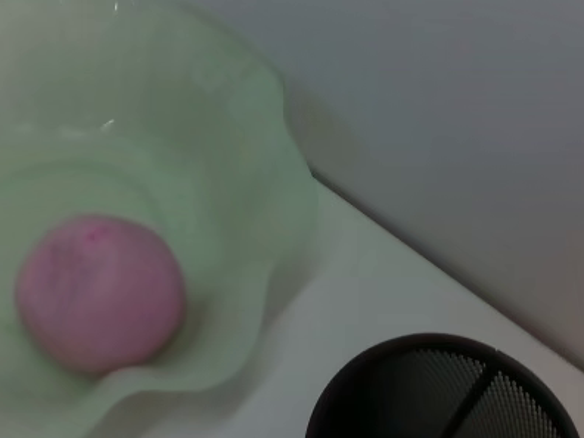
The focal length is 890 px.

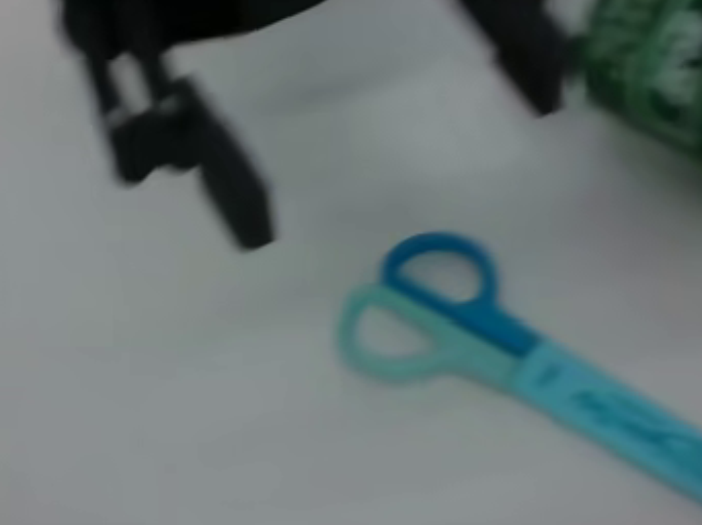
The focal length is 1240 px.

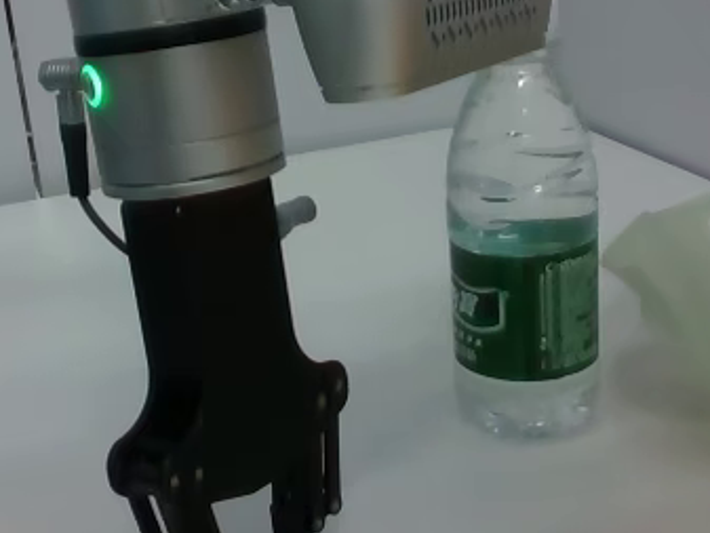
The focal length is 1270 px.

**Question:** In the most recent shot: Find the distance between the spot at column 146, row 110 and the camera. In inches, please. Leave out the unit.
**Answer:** 14.0

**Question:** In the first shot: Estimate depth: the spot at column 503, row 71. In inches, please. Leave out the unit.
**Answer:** 12.2

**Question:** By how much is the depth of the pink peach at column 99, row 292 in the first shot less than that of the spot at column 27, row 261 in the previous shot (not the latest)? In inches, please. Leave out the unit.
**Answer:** 2.3

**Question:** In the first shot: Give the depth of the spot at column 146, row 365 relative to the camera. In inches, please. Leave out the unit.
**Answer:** 14.5

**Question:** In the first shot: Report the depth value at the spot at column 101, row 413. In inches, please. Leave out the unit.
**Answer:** 12.6

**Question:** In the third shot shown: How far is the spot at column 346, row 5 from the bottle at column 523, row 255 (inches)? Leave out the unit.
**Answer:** 7.0

